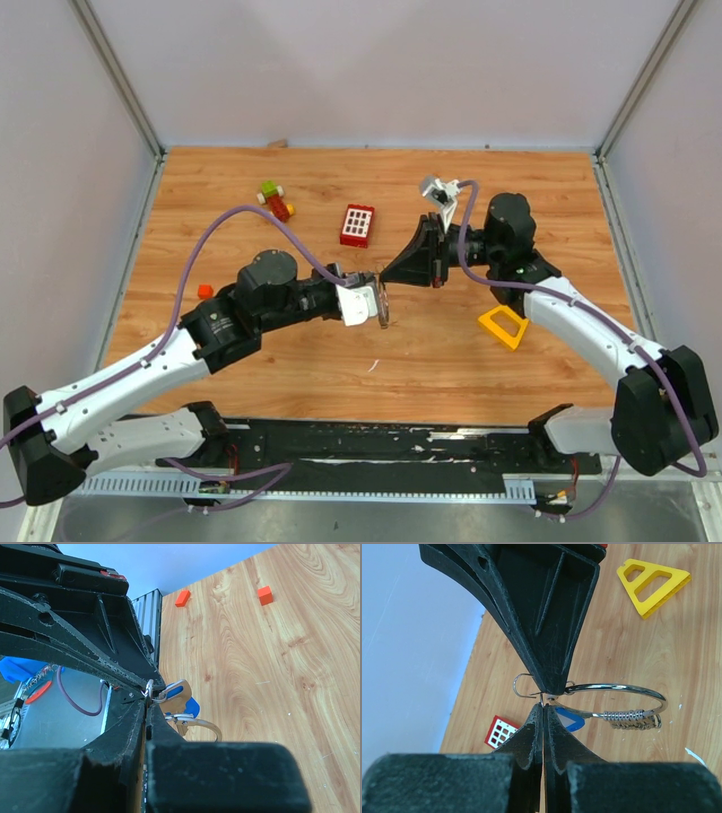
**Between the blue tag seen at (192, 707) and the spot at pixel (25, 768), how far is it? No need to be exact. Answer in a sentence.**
The estimated distance from the blue tag seen at (192, 707) to the spot at pixel (25, 768) is 0.15 m.

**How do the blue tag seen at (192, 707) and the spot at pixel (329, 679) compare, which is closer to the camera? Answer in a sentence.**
Looking at the blue tag seen at (192, 707) and the spot at pixel (329, 679), what sits nearer the lens is the blue tag seen at (192, 707).

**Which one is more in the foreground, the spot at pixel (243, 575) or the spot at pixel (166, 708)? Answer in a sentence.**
Out of the spot at pixel (243, 575) and the spot at pixel (166, 708), closest to the camera is the spot at pixel (166, 708).

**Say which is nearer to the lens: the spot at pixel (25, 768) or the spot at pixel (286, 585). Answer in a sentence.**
Between the spot at pixel (25, 768) and the spot at pixel (286, 585), the lens is nearest to the spot at pixel (25, 768).

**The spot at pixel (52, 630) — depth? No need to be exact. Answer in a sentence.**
The spot at pixel (52, 630) has a depth from the camera of 0.14 m.

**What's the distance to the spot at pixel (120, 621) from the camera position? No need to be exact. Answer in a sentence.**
Seen from the camera, the spot at pixel (120, 621) lies at a depth of 0.18 m.

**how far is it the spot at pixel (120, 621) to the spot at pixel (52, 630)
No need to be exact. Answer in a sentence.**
The 3D distance between the spot at pixel (120, 621) and the spot at pixel (52, 630) comes to 0.06 m.

